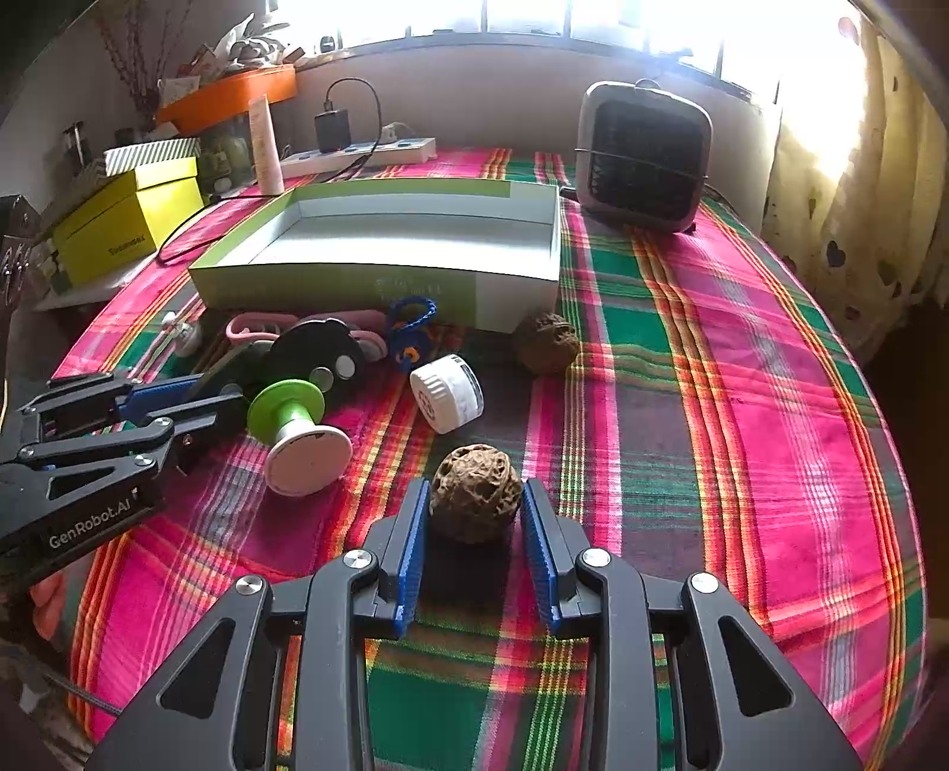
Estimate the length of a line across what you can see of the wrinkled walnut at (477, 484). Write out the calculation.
Physical size ≈ 3.1 cm
Edges: (459, 541), (490, 446)
Apparent size = √((490 − 459)² + (541 − 446)²) = 100 px
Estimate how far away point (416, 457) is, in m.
0.139
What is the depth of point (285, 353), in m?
0.136
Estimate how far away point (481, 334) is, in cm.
18.2
